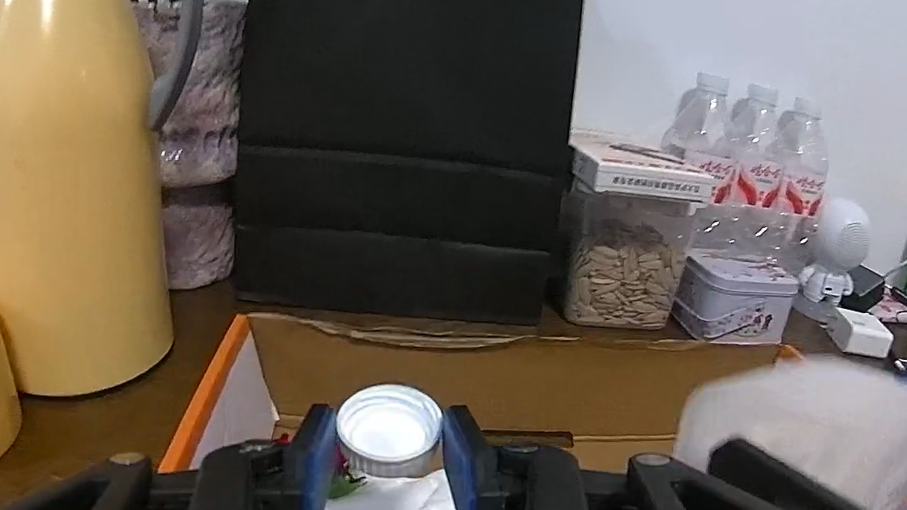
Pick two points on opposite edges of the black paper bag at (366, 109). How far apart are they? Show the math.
Real size: about 25.2 cm
Edges: (240, 98), (571, 127)
Size in pixels = sqrt((571 - 240)^2 + (127 - 98)^2) = 332 px
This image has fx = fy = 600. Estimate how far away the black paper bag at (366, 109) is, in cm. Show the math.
Distance from the camera = focal length * real size / size in pixels = 600 * 25.2 / 332 = 45.5 cm
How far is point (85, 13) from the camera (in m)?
0.286
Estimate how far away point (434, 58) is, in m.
0.422
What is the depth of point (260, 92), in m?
0.437
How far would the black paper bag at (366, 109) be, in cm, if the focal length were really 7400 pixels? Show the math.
Distance from the camera = focal length * real size / size in pixels = 7400 * 25.2 / 332 = 561.7 cm
